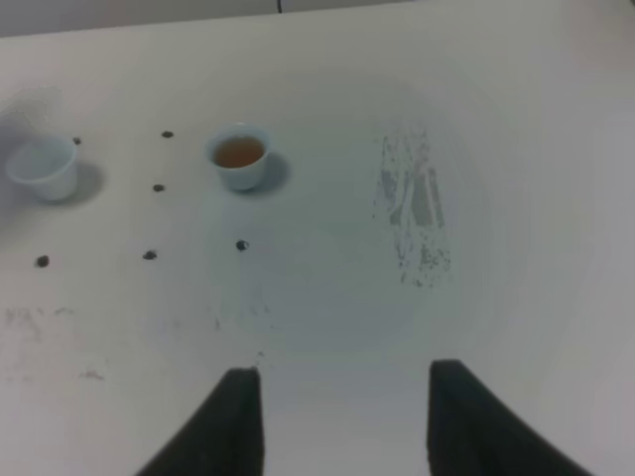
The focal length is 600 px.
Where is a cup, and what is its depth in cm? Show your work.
Pixel: (239, 178)
Edge pixels: (224, 127), (260, 180)
Apparent size = √((260 − 224)² + (180 − 127)²) = 64 px
Actual size ≈ 5.3 cm
Distance from the camera = focal length × actual size ÷ apparent size = 600 × 5.3 ÷ 64 = 49.7 cm
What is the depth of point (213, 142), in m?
0.491
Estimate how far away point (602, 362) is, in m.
0.378
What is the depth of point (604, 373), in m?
0.373
